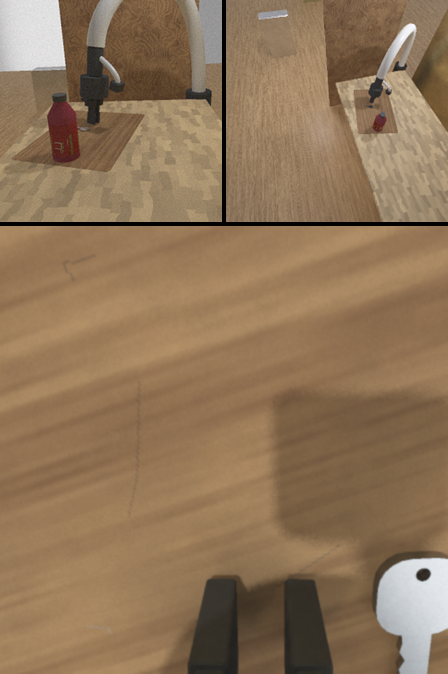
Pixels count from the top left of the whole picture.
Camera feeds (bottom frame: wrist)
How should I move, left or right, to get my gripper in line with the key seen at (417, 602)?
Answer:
Right, as far as I can tell.
